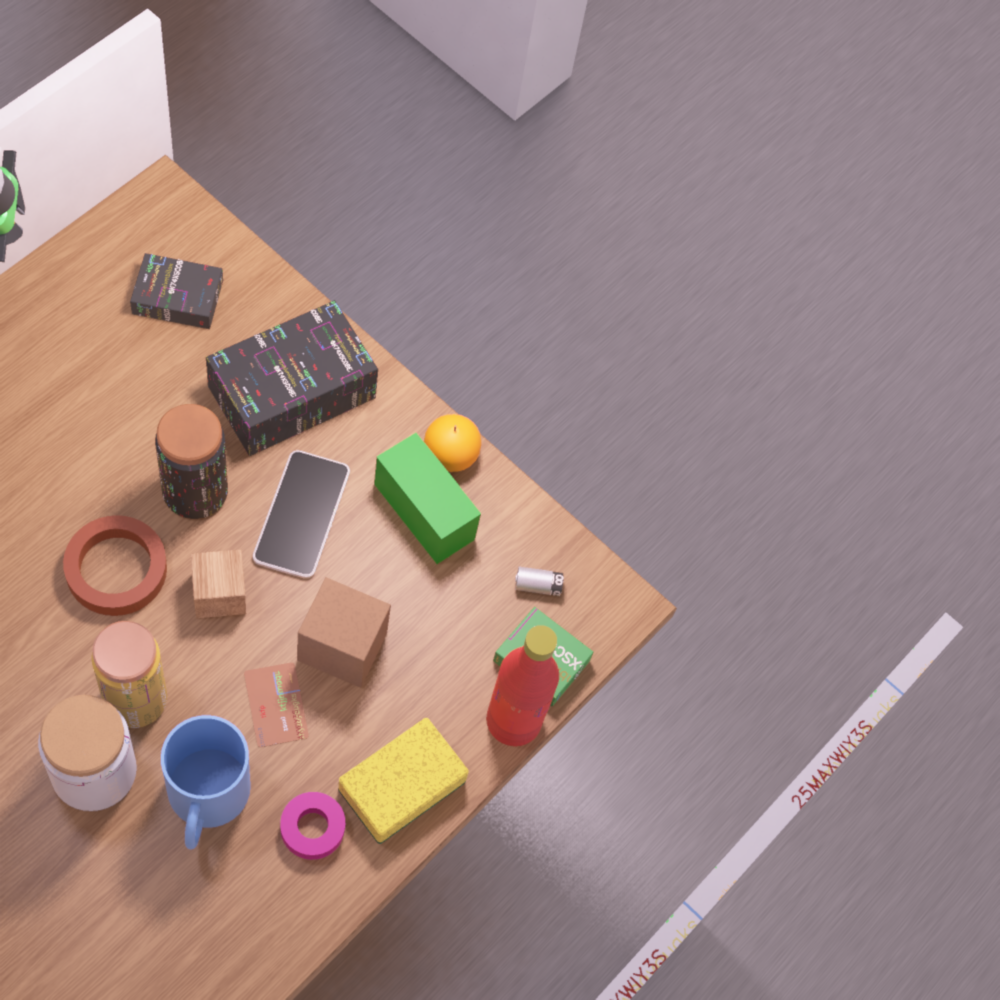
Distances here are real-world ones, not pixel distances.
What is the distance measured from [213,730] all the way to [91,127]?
706 mm

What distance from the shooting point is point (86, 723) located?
1729 millimetres

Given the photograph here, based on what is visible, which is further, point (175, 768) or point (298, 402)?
point (298, 402)

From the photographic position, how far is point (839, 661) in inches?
112.46

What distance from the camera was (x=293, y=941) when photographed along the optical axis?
5.844ft

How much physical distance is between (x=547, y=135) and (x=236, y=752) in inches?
68.13

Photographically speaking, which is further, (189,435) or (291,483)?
(291,483)

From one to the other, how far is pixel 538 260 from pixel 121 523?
53.68 inches

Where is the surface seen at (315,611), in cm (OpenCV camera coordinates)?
(-19.1, 11.5, 185.0)

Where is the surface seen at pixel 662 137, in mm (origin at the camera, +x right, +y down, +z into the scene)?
(297, -663, 3277)

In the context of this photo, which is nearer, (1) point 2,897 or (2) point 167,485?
(1) point 2,897

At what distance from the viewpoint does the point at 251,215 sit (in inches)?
122.35

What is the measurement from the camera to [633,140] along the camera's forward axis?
326.7 centimetres

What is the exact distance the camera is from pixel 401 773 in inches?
72.04

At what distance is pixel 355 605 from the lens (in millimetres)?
1857

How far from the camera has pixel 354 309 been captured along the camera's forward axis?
3047 mm

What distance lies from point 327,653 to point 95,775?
270 mm
